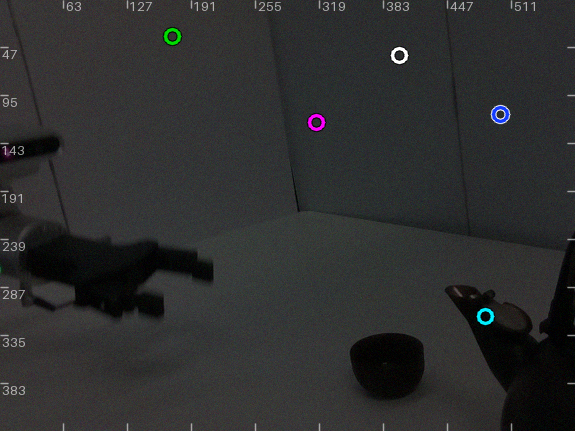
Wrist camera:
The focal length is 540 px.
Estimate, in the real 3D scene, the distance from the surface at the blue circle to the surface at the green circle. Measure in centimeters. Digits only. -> 51.4
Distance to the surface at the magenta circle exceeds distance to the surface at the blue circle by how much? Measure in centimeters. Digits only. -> 29.0
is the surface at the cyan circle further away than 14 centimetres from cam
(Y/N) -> Y
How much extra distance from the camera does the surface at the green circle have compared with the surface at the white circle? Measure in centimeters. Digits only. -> 12.8
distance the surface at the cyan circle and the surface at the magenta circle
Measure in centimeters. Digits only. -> 67.3
